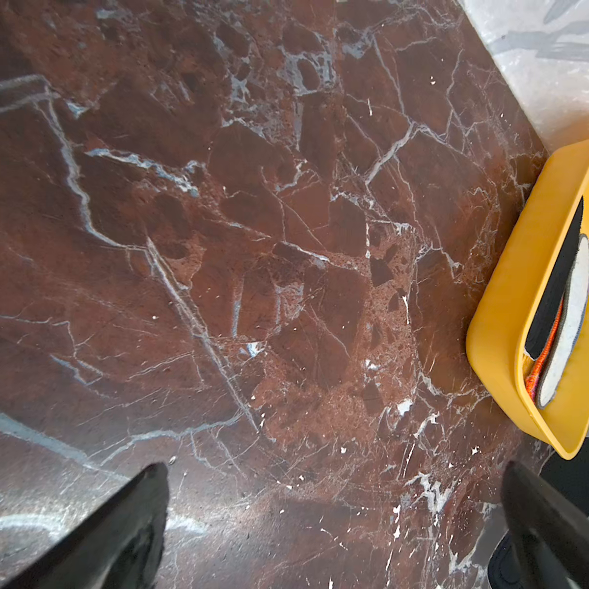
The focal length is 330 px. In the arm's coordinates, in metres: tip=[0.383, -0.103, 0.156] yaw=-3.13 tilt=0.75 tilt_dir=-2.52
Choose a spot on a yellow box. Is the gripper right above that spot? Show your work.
Yellow box: pixel (585, 168)
Where the gripper would land: (199, 366)
Gap right in the picture ≈ 0.397 m
Gap up in the picture ≈ 0.161 m
Picture right, in the arm's axes = (cos(yaw), sin(yaw)) = (cos(-3.13), sin(-3.13)) = (-1.000, -0.012)
Picture up, in the arm's axes = (-sin(yaw), cos(yaw)) = (0.012, -1.000)
Move = gap right · picture right + gap up · picture up = 0.397 · (-1.000, -0.012) + 0.161 · (0.012, -1.000) = (-0.395, -0.166) m
Target = tip + move = (0.383, -0.103) + (-0.395, -0.166) = (-0.012, -0.269) m
Distance to move = √((-0.395)² + (-0.166)²) = 0.428 m
Lined up (within 0.02 m)? 0.428 ≥ 0.02, so no
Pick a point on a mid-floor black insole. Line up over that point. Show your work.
Mid-floor black insole: pixel (543, 326)
Where the gripper would land: (199, 366)
Gap right in the picture ≈ 0.390 m
Gap up in the picture ≈ -0.010 m, after correcting for the viewing angle (in raw pixels, the point is above the landing spot)
Picture right, in the arm's axes = (cos(yaw), sin(yaw)) = (cos(-3.13), sin(-3.13)) = (-1.000, -0.012)
Picture up, in the arm's axes = (-sin(yaw), cos(yaw)) = (0.012, -1.000)
Move = gap right · picture right + gap up · picture up = 0.390 · (-1.000, -0.012) + (-0.010) · (0.012, -1.000) = (-0.390, 0.005) m
Target = tip + move = (0.383, -0.103) + (-0.390, 0.005) = (-0.007, -0.098) m
Distance to move = √((-0.390)² + 0.005²) = 0.390 m
Lined up before moving (within 0.02 m)? 0.390 ≥ 0.02, so no
